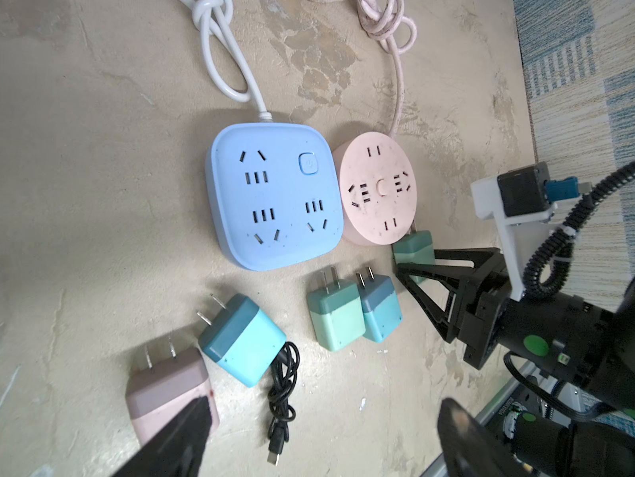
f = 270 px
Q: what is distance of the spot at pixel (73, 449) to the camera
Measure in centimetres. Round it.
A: 16 cm
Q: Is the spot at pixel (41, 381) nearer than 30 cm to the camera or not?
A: yes
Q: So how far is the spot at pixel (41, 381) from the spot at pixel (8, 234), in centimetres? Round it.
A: 8 cm
